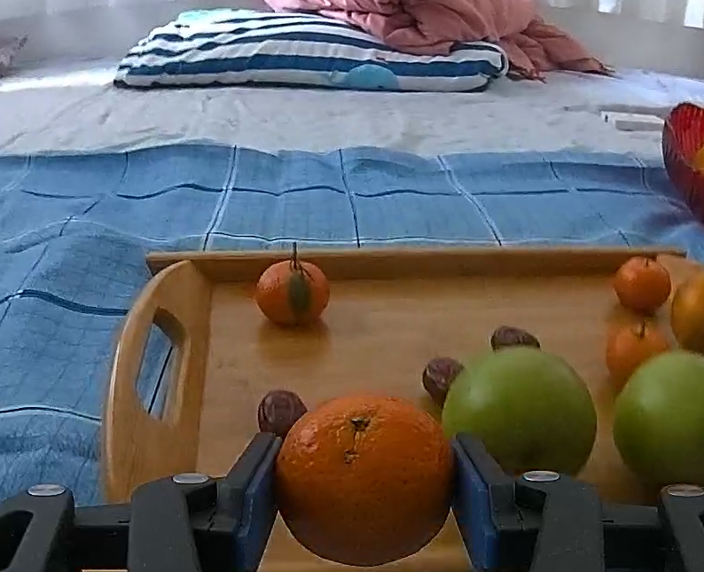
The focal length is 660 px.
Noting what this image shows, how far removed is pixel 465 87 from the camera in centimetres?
110.9

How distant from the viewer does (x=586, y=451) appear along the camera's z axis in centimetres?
23.5

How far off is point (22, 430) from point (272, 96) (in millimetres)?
864

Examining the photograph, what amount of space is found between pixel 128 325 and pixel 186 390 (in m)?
0.041

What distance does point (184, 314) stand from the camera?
346 millimetres

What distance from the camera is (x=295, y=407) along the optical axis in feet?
0.891

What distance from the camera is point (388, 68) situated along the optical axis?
109.2 cm

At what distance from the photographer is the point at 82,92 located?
110.7cm

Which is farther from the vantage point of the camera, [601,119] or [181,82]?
[181,82]

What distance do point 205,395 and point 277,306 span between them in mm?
69

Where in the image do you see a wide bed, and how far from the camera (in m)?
(373, 121), 0.895 m

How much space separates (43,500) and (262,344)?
0.854 ft

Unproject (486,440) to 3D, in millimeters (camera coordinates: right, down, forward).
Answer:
(47, 55, 227)

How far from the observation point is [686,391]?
230 mm

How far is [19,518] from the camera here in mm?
85

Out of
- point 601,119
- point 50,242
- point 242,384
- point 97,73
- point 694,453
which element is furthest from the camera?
point 97,73

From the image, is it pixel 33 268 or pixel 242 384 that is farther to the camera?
pixel 33 268

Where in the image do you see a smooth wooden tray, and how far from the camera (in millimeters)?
(418, 333), 364 millimeters

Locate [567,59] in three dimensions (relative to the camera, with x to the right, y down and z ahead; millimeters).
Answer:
(517, -545, 1470)
